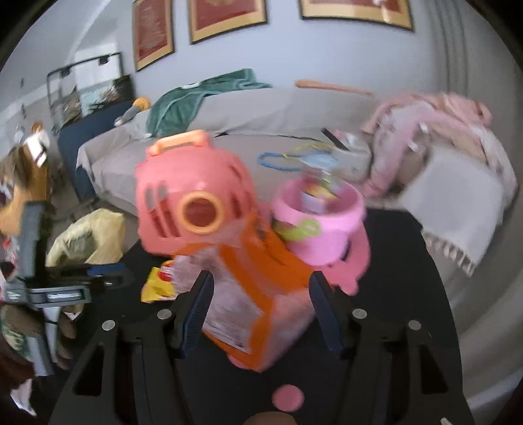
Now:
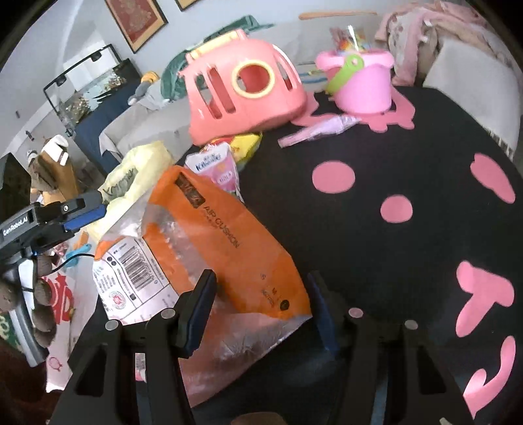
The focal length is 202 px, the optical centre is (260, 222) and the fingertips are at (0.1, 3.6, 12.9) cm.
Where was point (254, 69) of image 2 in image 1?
[201, 202]
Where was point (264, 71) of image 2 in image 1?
[211, 207]
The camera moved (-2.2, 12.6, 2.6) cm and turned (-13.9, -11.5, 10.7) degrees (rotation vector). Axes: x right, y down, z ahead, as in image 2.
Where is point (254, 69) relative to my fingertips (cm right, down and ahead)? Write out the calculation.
In image 1: (201, 202)
Lens distortion: too large to triangulate
Estimated depth ≈ 21.0 cm
Right of the camera ≈ -0.8 cm
Down from the camera ≈ -20.1 cm
From the fingertips = (right, down, depth) - fingertips = (-0.8, -20.1, 21.0) - (0.1, 3.6, 12.9) = (-0.9, -23.7, 8.1) cm
Between the fingers? no
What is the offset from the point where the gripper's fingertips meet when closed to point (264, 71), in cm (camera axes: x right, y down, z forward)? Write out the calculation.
In image 1: (211, 207)
Lens distortion: too large to triangulate
Estimated depth ≈ 21.4 cm
Right of the camera ≈ 0.5 cm
Down from the camera ≈ -20.0 cm
From the fingertips = (right, down, depth) - fingertips = (0.5, -20.0, 21.4) - (0.1, 3.6, 12.9) = (0.4, -23.6, 8.5) cm
Between the fingers? no
